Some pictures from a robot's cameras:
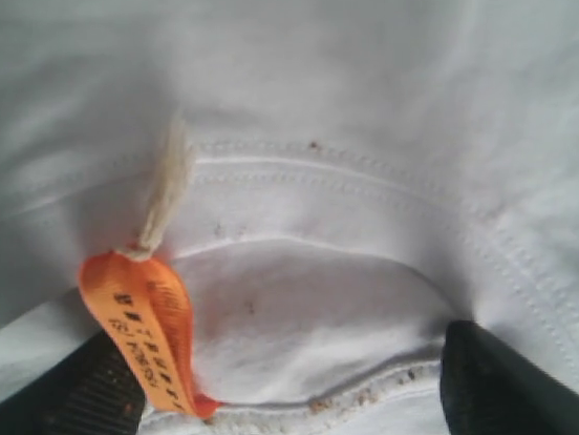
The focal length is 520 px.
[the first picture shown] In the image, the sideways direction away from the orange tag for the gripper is right.
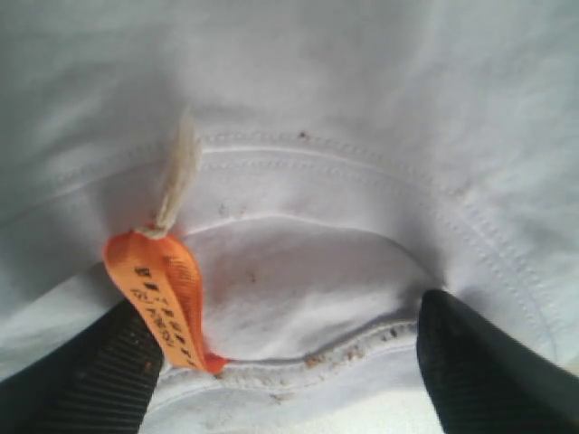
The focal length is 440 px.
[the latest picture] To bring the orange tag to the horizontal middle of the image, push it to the right.
